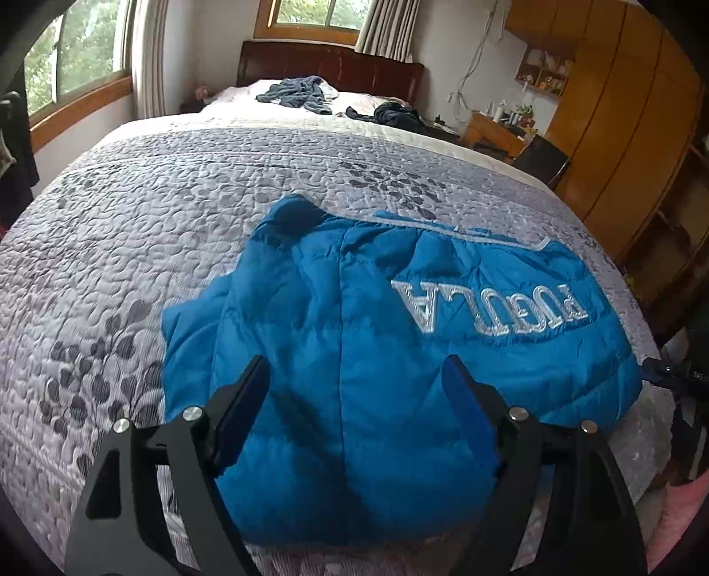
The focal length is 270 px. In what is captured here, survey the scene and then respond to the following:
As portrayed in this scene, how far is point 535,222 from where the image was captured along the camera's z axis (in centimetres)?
49.7

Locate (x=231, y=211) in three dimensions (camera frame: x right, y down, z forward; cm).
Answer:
(-15.2, -9.9, 30.0)

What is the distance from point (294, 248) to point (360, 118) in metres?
1.110

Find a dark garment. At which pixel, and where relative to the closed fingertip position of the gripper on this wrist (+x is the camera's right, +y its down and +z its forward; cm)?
[395,115], offset (12.6, -61.4, 62.5)

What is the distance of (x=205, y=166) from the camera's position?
14.09 inches

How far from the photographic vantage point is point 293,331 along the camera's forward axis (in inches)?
6.34

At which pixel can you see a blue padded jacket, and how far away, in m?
(390,337), 0.171 m

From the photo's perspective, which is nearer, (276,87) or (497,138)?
(276,87)

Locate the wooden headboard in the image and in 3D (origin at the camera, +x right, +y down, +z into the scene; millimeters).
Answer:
(328, 67), at (-274, -2208, 1990)

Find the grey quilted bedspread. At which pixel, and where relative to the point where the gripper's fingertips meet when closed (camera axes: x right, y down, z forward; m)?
(146, 222), offset (-0.261, -0.123, 0.128)

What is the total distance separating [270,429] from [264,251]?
0.427ft

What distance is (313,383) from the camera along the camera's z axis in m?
0.141

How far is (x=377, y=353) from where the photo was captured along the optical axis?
16.0cm

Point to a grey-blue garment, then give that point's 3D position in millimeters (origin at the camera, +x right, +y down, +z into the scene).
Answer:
(297, 93), at (-488, -1645, 1785)

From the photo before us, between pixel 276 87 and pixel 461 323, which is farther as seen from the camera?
pixel 276 87

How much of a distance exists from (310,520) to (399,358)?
10.7 centimetres

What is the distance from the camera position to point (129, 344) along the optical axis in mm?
168

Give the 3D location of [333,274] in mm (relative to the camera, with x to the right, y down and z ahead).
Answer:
(-16, -13, 198)

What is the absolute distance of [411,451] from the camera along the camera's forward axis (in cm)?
12.4

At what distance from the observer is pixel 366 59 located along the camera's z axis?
1961 mm

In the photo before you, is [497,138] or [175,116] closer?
[175,116]

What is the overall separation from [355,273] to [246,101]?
2.319 metres
